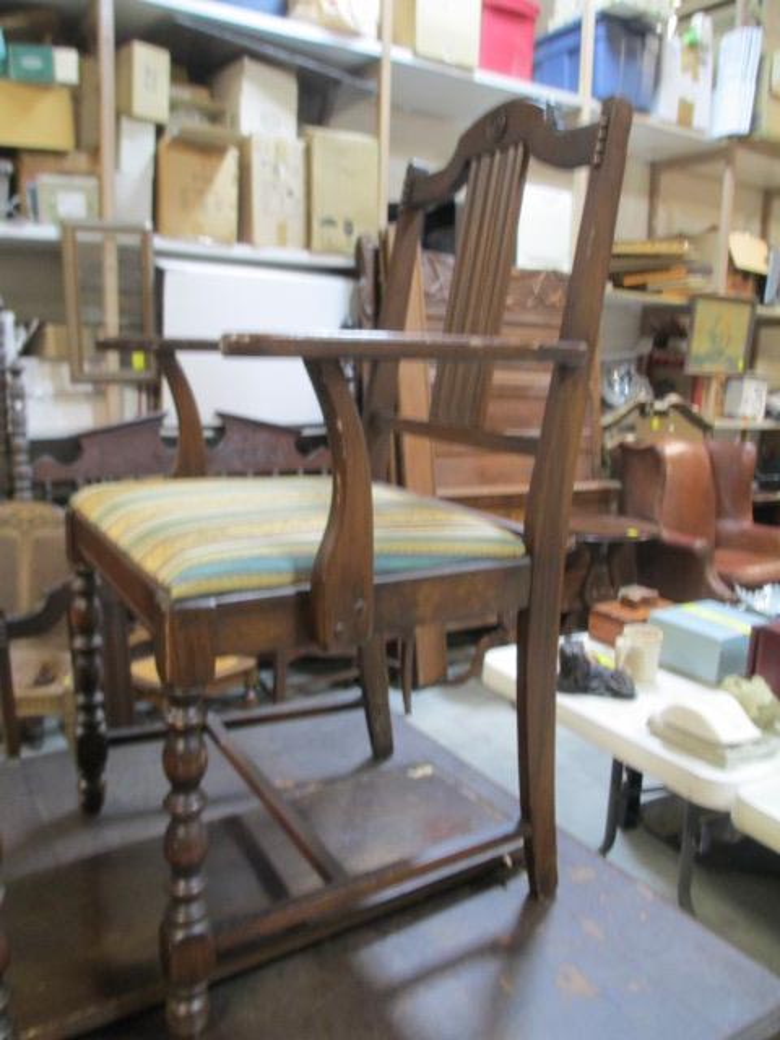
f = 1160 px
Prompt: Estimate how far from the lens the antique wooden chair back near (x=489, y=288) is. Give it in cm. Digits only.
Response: 149.8

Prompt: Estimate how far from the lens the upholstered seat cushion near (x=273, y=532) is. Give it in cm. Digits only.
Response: 127.0

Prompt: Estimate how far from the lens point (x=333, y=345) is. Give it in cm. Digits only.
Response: 115.7

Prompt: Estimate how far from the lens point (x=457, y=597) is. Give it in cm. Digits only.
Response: 132.7

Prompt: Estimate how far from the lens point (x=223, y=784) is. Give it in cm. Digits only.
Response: 168.9

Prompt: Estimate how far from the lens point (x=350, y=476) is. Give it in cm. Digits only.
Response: 120.2

